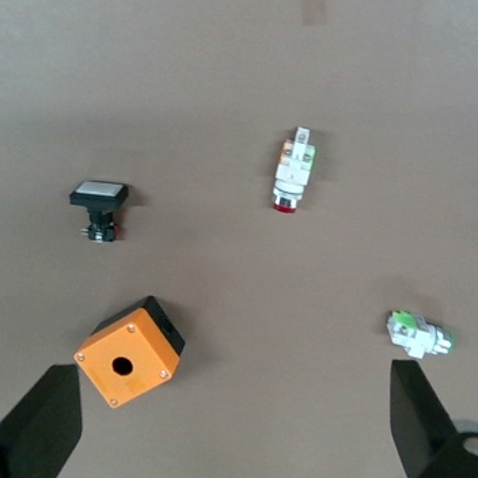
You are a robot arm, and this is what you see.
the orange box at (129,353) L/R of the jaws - Left.
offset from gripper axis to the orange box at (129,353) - Left by 5.2 inches / down by 5.8 inches.
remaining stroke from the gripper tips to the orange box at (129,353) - 13.7 inches.
